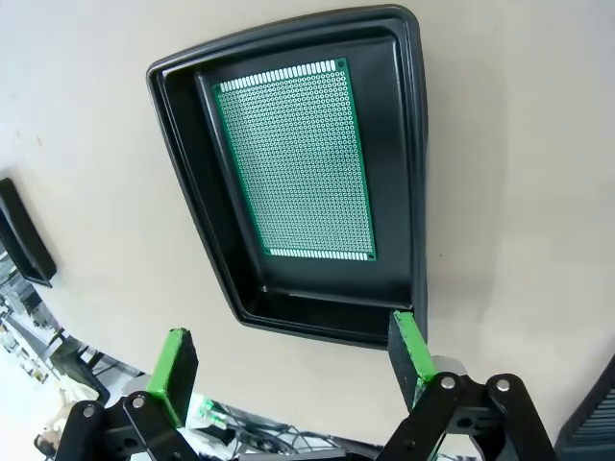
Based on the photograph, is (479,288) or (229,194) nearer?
(479,288)

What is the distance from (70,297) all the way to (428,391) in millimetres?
572

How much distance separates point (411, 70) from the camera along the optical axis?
11.7 centimetres

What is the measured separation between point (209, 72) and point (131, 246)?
0.664 ft

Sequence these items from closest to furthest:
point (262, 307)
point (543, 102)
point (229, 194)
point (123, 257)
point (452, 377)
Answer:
point (452, 377), point (543, 102), point (229, 194), point (262, 307), point (123, 257)

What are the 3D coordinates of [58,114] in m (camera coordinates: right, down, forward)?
(-0.231, -0.114, 0.244)

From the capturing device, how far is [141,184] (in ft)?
0.823

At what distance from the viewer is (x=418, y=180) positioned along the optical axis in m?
0.143

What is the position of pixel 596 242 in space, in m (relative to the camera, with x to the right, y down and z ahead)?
(0.160, 0.002, 0.148)

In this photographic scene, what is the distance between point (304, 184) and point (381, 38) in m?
0.093

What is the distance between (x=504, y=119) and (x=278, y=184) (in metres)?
0.130

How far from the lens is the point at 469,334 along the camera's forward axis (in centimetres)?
21.9

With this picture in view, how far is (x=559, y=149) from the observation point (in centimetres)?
13.4

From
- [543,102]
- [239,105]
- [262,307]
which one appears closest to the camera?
[543,102]

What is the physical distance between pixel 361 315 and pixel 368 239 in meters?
0.056

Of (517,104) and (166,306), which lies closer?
(517,104)

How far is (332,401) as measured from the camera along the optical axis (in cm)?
33.6

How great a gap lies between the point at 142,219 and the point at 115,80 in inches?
4.75

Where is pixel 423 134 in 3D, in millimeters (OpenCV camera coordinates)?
(45, -42, 131)

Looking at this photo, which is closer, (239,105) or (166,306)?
(239,105)

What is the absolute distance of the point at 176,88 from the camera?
0.547ft

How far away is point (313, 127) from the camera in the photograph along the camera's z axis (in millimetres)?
176

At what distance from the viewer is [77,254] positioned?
37.0 cm
